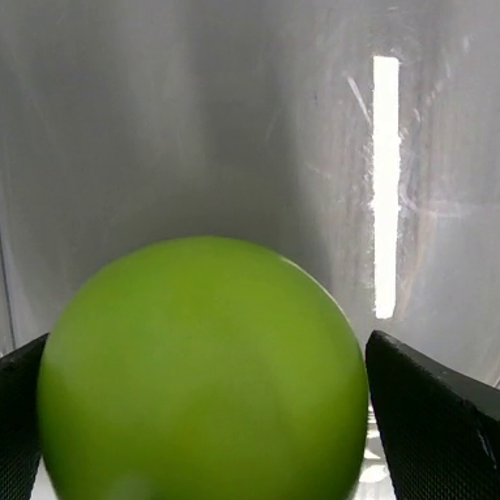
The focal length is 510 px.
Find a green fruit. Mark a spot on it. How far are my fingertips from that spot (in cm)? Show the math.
Where the fingertips would meet: at (208, 335), depth: about 14.9 cm
Green fruit: at (203, 376), depth: about 10.0 cm
Forward = object depth - fingertip depth = 10.0 - 14.9 = -4.9 cm
Right of the fingertips: about 0.0 cm
Down from the fingertips: about 0.2 cm
Distance = sqrt(forward^2 + right^2 + down^2) = sqrt((-4.9)^2 + 0.0^2 + 0.2^2) = 4.9 cm
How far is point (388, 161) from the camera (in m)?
0.14
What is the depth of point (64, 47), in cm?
12.9
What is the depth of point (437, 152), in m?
0.14
